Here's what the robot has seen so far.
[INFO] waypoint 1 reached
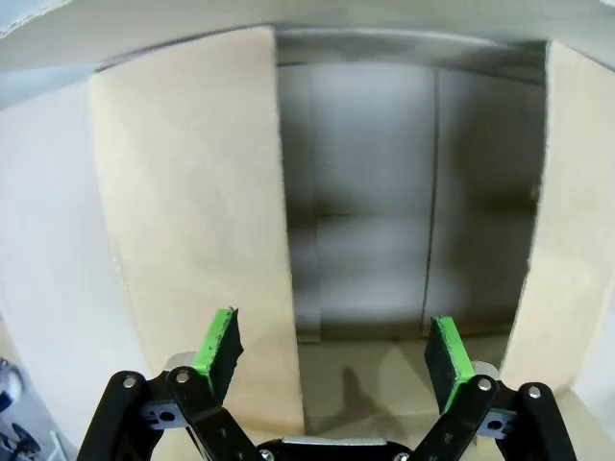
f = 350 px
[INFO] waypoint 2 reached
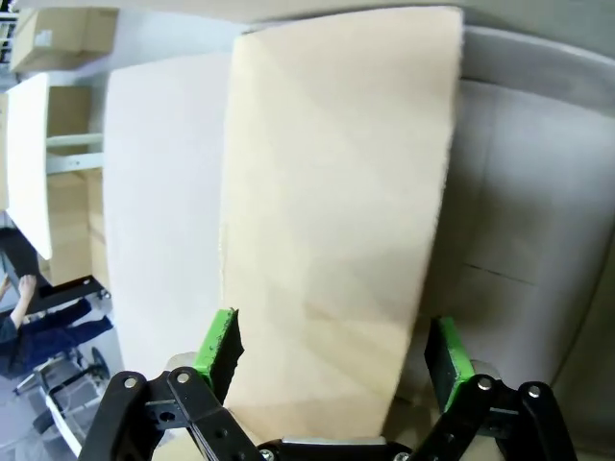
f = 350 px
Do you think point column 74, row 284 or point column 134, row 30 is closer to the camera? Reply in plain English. Between point column 74, row 284 and point column 134, row 30, the one that comes first in depth is point column 134, row 30.
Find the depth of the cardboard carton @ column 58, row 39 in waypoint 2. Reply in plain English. The estimated depth of the cardboard carton @ column 58, row 39 in waypoint 2 from the camera is 139.1cm.
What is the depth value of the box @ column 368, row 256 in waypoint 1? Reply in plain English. Looking through the camera, the box @ column 368, row 256 in waypoint 1 is about 29.8cm away.
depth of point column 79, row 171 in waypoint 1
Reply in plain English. From the lens, point column 79, row 171 in waypoint 1 is about 29.6cm away.
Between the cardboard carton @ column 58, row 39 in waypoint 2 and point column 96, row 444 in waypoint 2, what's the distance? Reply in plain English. The estimated distance from point column 96, row 444 in waypoint 2 to the cardboard carton @ column 58, row 39 in waypoint 2 is 224.4cm.
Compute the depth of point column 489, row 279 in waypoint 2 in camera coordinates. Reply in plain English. Point column 489, row 279 in waypoint 2 appears at a camera distance of 21.2cm.
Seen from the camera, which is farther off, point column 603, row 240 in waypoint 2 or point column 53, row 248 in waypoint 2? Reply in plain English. Of point column 603, row 240 in waypoint 2 and point column 53, row 248 in waypoint 2, the one farther from the camera is point column 53, row 248 in waypoint 2.
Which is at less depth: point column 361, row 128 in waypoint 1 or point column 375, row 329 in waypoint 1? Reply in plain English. In the comparison between point column 361, row 128 in waypoint 1 and point column 375, row 329 in waypoint 1, the closer to the camera is point column 361, row 128 in waypoint 1.
